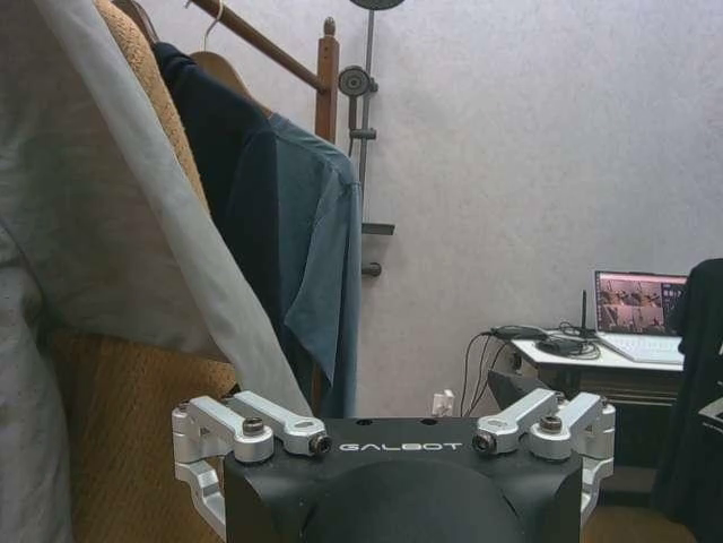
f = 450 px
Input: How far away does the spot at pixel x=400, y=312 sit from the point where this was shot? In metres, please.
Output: 1.880m.
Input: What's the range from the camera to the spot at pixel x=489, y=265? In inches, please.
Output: 72.9in.
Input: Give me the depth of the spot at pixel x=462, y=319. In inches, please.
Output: 73.8in.
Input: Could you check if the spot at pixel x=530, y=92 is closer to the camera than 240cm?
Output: Yes.
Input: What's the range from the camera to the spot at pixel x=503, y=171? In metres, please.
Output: 1.813m.
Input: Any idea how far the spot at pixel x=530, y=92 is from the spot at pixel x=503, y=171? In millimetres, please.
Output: 330mm.
